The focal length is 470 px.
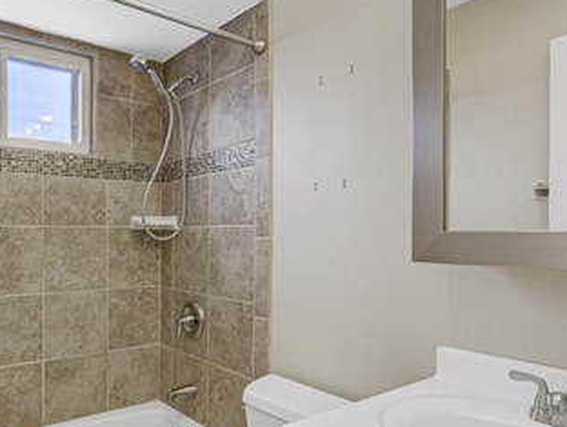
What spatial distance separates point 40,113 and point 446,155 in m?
1.65

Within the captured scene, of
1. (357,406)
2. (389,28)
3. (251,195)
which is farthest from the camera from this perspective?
(251,195)

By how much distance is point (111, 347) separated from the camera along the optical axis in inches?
82.3

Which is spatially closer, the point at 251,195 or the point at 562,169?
the point at 562,169

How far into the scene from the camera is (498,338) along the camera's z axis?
1256mm

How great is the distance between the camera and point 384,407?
3.55 ft

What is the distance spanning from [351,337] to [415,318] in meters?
0.22

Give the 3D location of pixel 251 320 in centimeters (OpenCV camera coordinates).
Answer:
(-14, 42, 183)

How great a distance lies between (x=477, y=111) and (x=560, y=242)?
35cm

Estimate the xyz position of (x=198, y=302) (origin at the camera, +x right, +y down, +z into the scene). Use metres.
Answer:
(-0.39, 0.40, 2.06)

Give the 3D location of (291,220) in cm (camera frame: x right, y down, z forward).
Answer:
(1, 3, 171)

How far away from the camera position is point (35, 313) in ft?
6.02

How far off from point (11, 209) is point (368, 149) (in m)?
1.41

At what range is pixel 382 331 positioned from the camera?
4.78ft

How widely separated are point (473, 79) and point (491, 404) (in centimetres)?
75

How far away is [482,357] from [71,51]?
196 centimetres

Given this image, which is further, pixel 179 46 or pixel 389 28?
pixel 179 46

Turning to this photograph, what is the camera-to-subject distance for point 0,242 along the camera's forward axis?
1.74 m

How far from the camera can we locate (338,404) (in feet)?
4.78

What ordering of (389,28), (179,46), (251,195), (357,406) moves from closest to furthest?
(357,406), (389,28), (251,195), (179,46)

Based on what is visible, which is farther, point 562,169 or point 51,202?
point 51,202

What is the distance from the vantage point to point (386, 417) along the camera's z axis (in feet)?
3.40

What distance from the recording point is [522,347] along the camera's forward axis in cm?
123
